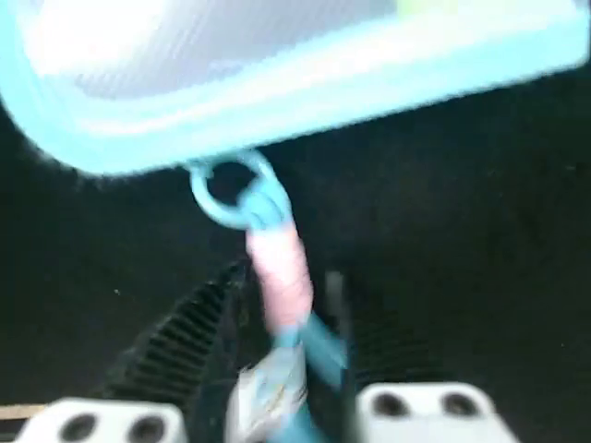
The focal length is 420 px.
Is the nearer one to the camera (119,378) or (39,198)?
(119,378)

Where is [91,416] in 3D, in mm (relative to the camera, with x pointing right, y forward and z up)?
(-36, 76, -36)

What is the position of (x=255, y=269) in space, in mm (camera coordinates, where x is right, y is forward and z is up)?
(-11, 130, -17)

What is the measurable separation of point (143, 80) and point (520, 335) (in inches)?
5.95

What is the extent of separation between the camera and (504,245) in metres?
0.138

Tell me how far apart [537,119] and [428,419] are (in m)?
0.093

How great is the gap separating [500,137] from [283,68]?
0.067m

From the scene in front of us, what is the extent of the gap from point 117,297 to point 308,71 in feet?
0.319

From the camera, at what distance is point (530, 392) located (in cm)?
16.2

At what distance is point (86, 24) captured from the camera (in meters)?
0.110

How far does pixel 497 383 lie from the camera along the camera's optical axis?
0.525 ft

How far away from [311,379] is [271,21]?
0.120 meters

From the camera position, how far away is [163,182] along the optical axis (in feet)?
0.420

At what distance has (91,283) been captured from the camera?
0.141 meters

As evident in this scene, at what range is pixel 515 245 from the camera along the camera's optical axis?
13.8cm

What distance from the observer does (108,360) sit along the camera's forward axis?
15.3cm

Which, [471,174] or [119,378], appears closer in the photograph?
[119,378]

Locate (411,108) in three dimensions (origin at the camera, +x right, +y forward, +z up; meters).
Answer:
(0.035, 0.121, 0.031)

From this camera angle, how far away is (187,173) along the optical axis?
0.127 meters

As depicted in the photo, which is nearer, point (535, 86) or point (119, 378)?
point (119, 378)

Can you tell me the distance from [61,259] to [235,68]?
8.4 centimetres
